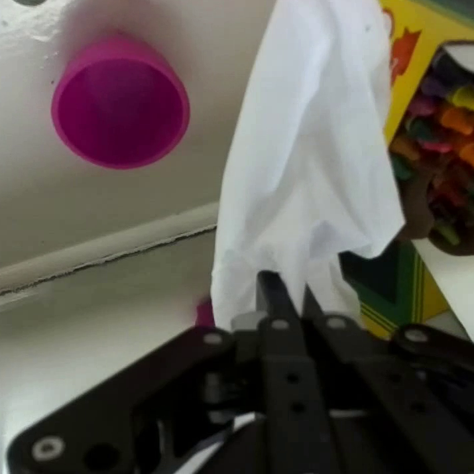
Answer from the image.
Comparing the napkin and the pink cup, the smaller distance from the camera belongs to the napkin.
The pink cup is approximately 5.9 centimeters in width.
